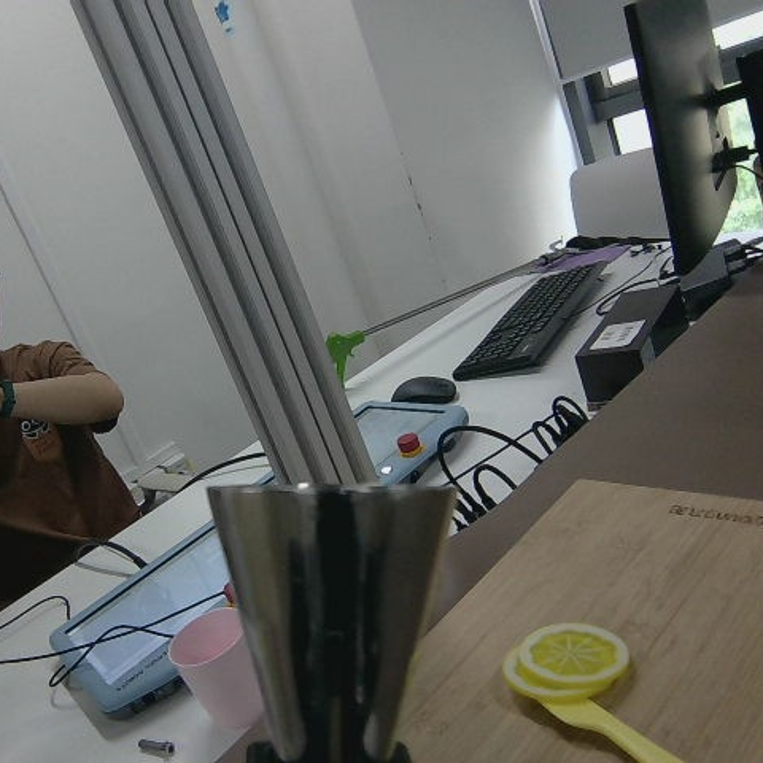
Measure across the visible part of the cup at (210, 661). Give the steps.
True span ≈ 10.0 cm
Edge pixels: (199, 617), (229, 729)
Span in pixels = √((229 - 199)² + (729 - 617)²) = 116 px
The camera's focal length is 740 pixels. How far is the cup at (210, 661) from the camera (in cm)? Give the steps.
Depth = focal length · true span / span in pixels = 740 · 10.0 / 116 = 63.8 cm
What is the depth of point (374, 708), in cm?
11.7
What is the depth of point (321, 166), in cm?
256.3
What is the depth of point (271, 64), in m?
2.505
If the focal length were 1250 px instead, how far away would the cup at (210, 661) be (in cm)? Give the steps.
Depth = focal length · true span / span in pixels = 1250 · 10.0 / 116 = 107.8 cm
